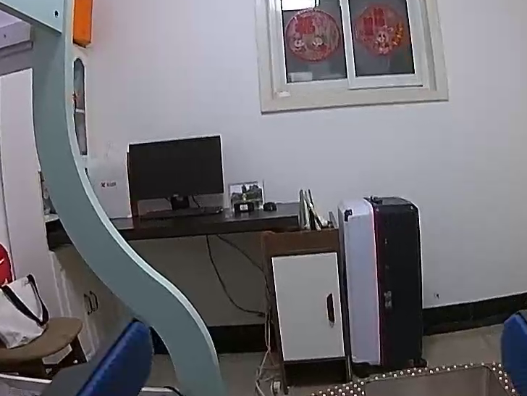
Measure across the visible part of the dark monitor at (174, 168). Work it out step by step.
Actual size: about 27.6 cm
Edges: (172, 140), (177, 195)
Size in pixels = sqrt((177 - 172)^2 + (195 - 140)^2) = 55 px
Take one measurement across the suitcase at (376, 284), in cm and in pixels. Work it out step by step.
Actual size: about 32.6 cm
Edges: (345, 286), (421, 282)
Size in pixels = sqrt((421 - 345)^2 + (286 - 282)^2) = 76 px
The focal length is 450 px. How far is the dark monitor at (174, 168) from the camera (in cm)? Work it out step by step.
Distance = focal length * actual size / size in pixels = 450 * 27.6 / 55 = 225.8 cm
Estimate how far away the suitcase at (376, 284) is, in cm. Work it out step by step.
Distance = focal length * actual size / size in pixels = 450 * 32.6 / 76 = 193.0 cm
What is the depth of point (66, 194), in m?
0.828
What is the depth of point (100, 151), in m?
2.210
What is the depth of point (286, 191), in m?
2.308
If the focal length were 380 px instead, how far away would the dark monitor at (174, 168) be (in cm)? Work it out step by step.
Distance = focal length * actual size / size in pixels = 380 * 27.6 / 55 = 190.7 cm
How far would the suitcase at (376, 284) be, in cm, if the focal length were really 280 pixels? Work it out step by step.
Distance = focal length * actual size / size in pixels = 280 * 32.6 / 76 = 120.1 cm
